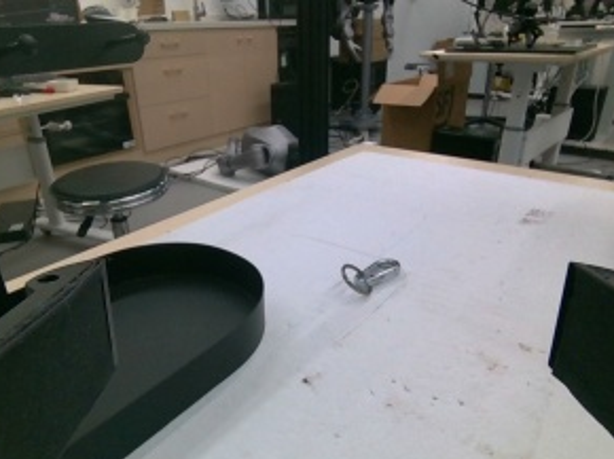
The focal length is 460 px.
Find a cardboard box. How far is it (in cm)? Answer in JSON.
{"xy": [422, 100], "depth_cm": 220.1}
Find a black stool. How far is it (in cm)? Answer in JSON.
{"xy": [102, 189], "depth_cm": 121.2}
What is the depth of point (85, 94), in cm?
151.9
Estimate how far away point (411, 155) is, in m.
0.795
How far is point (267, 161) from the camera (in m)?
2.511
